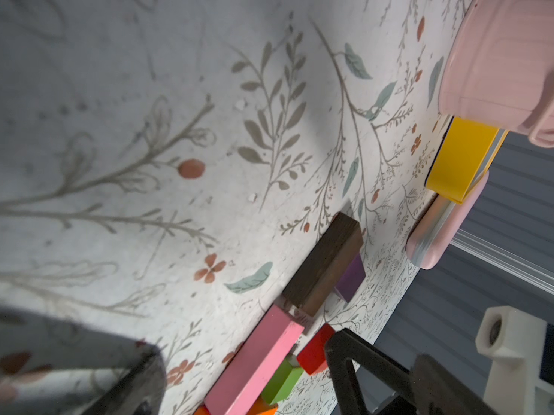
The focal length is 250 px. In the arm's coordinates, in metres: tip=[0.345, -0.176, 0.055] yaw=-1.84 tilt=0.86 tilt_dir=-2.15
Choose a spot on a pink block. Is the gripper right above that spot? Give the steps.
Pink block: at (234, 393)
Spot straight below the gripper: (228, 305)
Gap right in the picture ≈ -0.014 m (as if seen from straight overhead; perspective puts the point's pixel right of the landing spot)
Gap up in the picture ≈ -0.050 m
Picture right, in the arm's axes = (cos(yaw), sin(yaw)) = (cos(-1.84), sin(-1.84)) = (-0.266, -0.964)
Picture up, in the arm's axes = (-sin(yaw), cos(yaw)) = (0.964, -0.266)
Move = gap right · picture right + gap up · picture up = -0.014 · (-0.266, -0.964) + (-0.050) · (0.964, -0.266) = (-0.044, 0.027) m
Target = tip + move = (0.345, -0.176) + (-0.044, 0.027) = (0.301, -0.149) m
Distance to move = √((-0.044)² + 0.027²) = 0.052 m
Lined up (within 0.02 m)? 0.052 ≥ 0.02, so no
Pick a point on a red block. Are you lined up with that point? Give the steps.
Red block: at (314, 362)
Spot straight below the gripper: (228, 305)
Gap right in the picture ≈ 0.027 m
Gap up in the picture ≈ -0.053 m
Picture right, in the arm's axes = (cos(yaw), sin(yaw)) = (cos(-1.84), sin(-1.84)) = (-0.266, -0.964)
Picture up, in the arm's axes = (-sin(yaw), cos(yaw)) = (0.964, -0.266)
Move = gap right · picture right + gap up · picture up = 0.027 · (-0.266, -0.964) + (-0.053) · (0.964, -0.266) = (-0.058, -0.012) m
Target = tip + move = (0.345, -0.176) + (-0.058, -0.012) = (0.287, -0.188) m
Distance to move = √((-0.058)² + (-0.012)²) = 0.059 m
Lined up (within 0.02 m)? 0.059 ≥ 0.02, so no
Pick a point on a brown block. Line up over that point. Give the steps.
Brown block: at (321, 270)
Spot straight below the gripper: (228, 305)
Gap right in the picture ≈ 0.053 m
Gap up in the picture ≈ -0.013 m (as if seen from straight overhead; perspective puts the point's pixel above the landing spot)
Picture right, in the arm's axes = (cos(yaw), sin(yaw)) = (cos(-1.84), sin(-1.84)) = (-0.266, -0.964)
Picture up, in the arm's axes = (-sin(yaw), cos(yaw)) = (0.964, -0.266)
Move = gap right · picture right + gap up · picture up = 0.053 · (-0.266, -0.964) + (-0.013) · (0.964, -0.266) = (-0.027, -0.048) m
Target = tip + move = (0.345, -0.176) + (-0.027, -0.048) = (0.318, -0.224) m
Distance to move = √((-0.027)² + (-0.048)²) = 0.055 m
Lined up to begin with (within 0.02 m)? 0.055 ≥ 0.02, so no
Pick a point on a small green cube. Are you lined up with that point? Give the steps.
Small green cube: at (276, 391)
Spot straight below the gripper: (228, 305)
Gap right in the picture ≈ 0.011 m
Gap up in the picture ≈ -0.101 m
Picture right, in the arm's axes = (cos(yaw), sin(yaw)) = (cos(-1.84), sin(-1.84)) = (-0.266, -0.964)
Picture up, in the arm's axes = (-sin(yaw), cos(yaw)) = (0.964, -0.266)
Move = gap right · picture right + gap up · picture up = 0.011 · (-0.266, -0.964) + (-0.101) · (0.964, -0.266) = (-0.100, 0.016) m
Target = tip + move = (0.345, -0.176) + (-0.100, 0.016) = (0.245, -0.160) m
Distance to move = √((-0.100)² + 0.016²) = 0.101 m
Lined up (within 0.02 m)? 0.101 ≥ 0.02, so no
